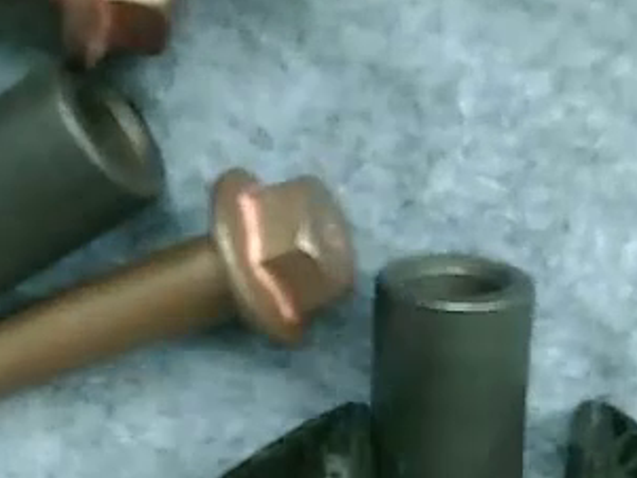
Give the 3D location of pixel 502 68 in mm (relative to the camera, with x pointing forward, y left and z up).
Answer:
(104, -20, 19)

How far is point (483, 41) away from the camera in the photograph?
0.103 m

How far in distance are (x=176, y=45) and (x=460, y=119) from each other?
0.105ft

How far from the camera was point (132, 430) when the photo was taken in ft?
0.407

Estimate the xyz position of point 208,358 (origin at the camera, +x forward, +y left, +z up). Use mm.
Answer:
(119, 13, -15)

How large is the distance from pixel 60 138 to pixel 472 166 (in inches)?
1.71

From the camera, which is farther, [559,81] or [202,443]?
[202,443]

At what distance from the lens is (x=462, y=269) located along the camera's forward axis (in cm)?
10.6

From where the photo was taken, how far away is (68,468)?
0.416ft

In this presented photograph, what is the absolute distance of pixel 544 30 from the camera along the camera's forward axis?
102mm

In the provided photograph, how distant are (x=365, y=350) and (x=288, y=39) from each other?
3.8cm

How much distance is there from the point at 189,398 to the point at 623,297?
0.055 m

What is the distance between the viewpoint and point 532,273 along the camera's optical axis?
11.1 cm

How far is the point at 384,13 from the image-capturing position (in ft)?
0.340

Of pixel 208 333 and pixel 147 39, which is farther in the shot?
pixel 208 333

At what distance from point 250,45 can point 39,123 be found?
24 mm

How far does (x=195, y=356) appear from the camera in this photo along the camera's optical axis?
120 millimetres

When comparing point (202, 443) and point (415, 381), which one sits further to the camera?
point (202, 443)

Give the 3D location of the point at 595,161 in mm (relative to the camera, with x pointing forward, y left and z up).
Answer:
(105, -31, 9)

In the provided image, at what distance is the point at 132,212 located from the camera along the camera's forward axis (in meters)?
0.103

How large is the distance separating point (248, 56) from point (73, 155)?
22 millimetres
